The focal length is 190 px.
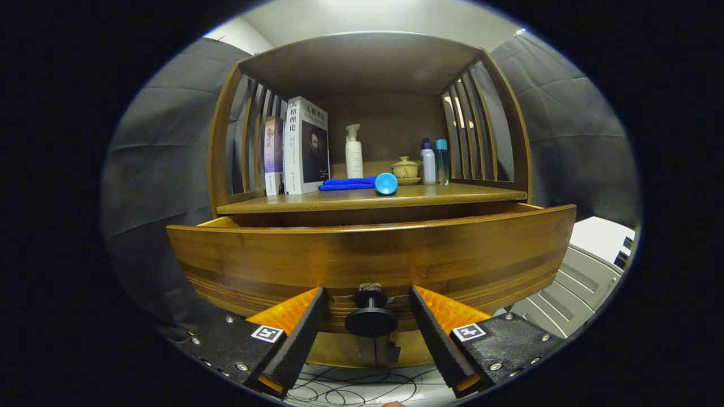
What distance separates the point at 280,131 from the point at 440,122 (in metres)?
0.51

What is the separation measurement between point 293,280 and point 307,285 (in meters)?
0.01

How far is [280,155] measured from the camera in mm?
423

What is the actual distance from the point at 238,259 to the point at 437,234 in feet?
0.58

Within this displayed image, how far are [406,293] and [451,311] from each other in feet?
0.17

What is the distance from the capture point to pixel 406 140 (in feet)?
1.82

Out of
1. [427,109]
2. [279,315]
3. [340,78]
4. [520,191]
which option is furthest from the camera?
[427,109]

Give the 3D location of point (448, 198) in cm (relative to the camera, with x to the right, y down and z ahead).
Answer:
(10.9, -1.9, 23.3)

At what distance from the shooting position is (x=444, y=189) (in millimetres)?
329

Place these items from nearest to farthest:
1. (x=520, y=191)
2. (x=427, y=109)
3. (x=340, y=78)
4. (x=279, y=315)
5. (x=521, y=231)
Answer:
(x=279, y=315) < (x=521, y=231) < (x=520, y=191) < (x=340, y=78) < (x=427, y=109)

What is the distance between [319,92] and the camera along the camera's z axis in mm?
475

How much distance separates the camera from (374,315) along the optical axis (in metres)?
0.11

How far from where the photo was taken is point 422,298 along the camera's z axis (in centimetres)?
12.0

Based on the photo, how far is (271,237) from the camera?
0.13 m

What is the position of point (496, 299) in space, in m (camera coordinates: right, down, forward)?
(0.146, 0.114, 0.146)

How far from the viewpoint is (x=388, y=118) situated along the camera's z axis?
54.1 centimetres

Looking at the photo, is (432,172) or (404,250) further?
(432,172)

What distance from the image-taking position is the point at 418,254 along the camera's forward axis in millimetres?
135

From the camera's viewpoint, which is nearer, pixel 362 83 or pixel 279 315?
pixel 279 315

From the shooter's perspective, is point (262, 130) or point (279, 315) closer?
point (279, 315)

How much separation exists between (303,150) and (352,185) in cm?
15.1

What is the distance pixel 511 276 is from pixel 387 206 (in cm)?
18.3

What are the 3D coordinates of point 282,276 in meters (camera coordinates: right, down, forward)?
(-0.074, 0.066, 0.140)
